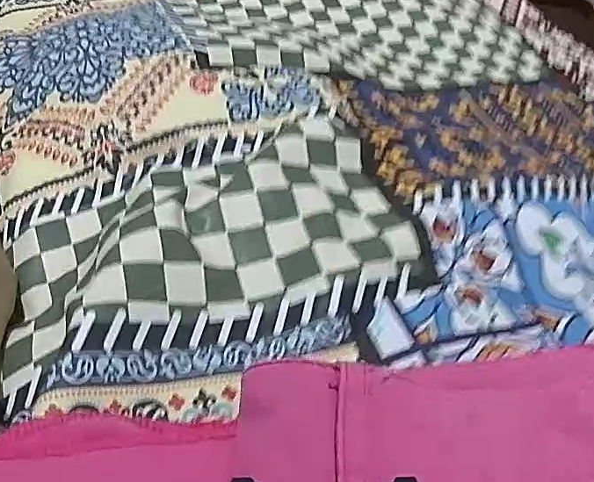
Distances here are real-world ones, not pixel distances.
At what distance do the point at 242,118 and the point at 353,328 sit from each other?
12.3 cm

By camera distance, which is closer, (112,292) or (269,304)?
(112,292)

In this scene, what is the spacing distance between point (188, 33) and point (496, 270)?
21.2 cm

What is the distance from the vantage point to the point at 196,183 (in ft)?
0.72

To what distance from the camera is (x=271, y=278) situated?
199mm

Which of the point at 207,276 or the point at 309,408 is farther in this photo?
the point at 207,276

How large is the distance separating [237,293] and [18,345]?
0.272 feet

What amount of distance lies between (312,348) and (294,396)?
48 mm

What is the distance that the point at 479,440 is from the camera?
0.13 meters

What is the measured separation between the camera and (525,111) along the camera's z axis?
0.34 metres

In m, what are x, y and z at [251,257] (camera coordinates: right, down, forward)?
(-0.017, 0.006, 0.204)

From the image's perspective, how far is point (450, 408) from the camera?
5.45 inches

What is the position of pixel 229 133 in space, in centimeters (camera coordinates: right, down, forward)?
(-3.1, -5.1, 25.0)

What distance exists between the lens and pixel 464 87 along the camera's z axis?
35.3 centimetres

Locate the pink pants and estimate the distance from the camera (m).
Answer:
[546,480], 0.125 m

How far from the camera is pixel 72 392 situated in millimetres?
143

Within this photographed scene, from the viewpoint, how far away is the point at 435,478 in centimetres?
12.3

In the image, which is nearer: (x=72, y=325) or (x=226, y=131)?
(x=72, y=325)
